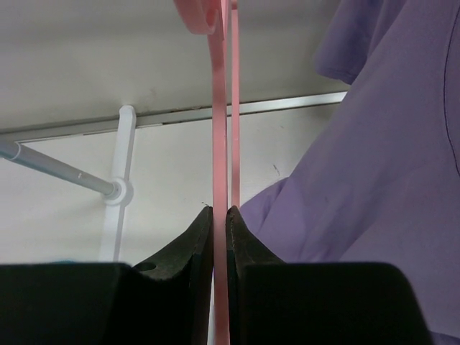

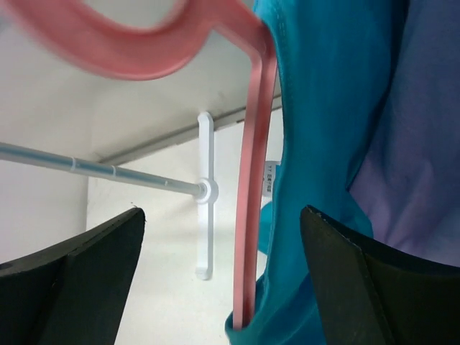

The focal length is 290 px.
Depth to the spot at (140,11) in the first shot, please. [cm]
~38.4 centimeters
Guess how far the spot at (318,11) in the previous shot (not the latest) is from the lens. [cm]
~40.1 centimeters
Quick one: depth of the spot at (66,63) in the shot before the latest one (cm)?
~47.0 centimeters
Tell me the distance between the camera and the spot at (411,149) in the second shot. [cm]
~31.6 centimeters
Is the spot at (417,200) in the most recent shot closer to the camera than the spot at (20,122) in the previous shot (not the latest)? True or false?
true
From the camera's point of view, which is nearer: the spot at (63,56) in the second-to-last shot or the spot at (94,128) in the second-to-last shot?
the spot at (63,56) in the second-to-last shot
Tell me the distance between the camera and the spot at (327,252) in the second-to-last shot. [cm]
~43.5 centimeters
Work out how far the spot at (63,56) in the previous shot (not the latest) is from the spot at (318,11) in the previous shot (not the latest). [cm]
~40.4 centimeters
